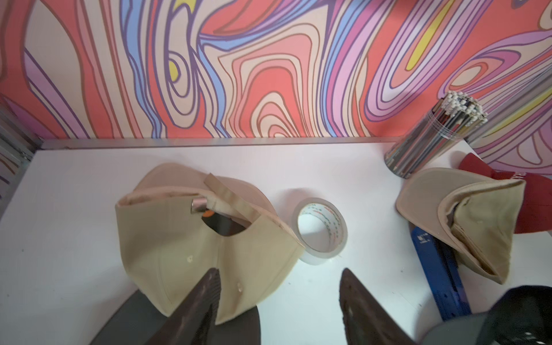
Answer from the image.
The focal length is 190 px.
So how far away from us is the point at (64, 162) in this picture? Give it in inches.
roughly 13.0in
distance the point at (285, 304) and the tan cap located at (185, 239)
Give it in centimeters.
roughly 17.4cm
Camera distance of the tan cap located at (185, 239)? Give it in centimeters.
roughly 25.0cm
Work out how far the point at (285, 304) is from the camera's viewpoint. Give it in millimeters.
roughly 291mm
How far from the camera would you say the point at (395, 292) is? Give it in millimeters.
roughly 336mm
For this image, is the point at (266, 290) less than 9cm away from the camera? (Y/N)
N
